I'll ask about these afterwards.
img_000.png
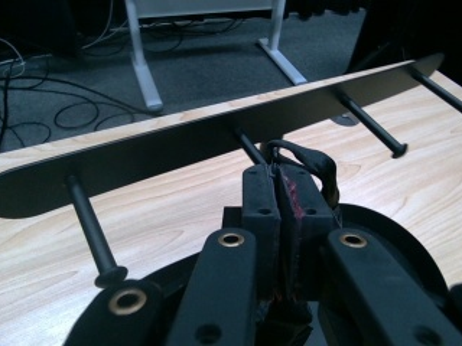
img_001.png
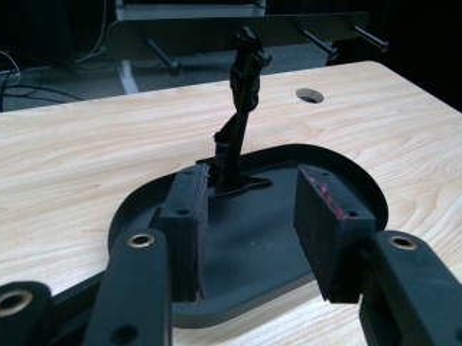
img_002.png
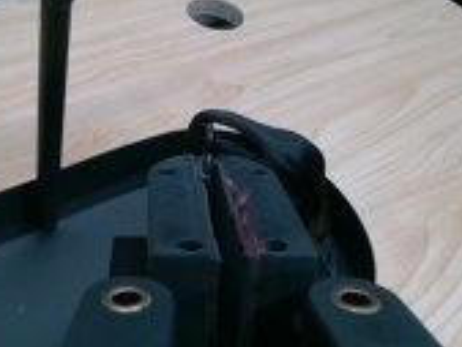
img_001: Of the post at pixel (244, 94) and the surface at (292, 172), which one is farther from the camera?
the surface at (292, 172)
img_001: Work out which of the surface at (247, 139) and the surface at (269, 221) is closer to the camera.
the surface at (269, 221)
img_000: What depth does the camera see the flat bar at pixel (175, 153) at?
12.4 cm
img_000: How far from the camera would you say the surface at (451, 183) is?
36.9 cm
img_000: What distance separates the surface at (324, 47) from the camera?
185.5 cm
